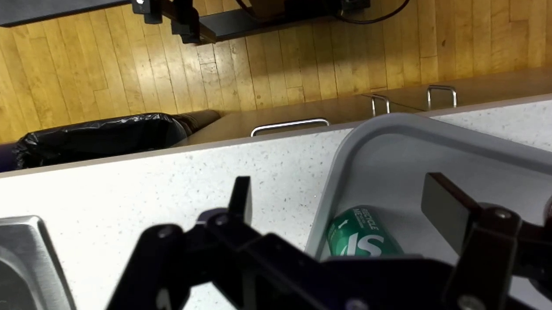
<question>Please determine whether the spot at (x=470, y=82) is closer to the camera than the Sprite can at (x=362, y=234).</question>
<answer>No.</answer>
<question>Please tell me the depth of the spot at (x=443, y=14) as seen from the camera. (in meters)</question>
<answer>Roughly 1.133 meters.</answer>
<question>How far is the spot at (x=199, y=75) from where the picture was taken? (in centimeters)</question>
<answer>Roughly 122.2 centimeters.</answer>
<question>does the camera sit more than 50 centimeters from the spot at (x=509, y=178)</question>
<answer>No.</answer>
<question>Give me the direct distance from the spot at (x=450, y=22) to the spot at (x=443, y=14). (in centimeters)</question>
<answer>Roughly 3.7 centimeters.</answer>
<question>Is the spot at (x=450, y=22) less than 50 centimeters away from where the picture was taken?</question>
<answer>No.</answer>
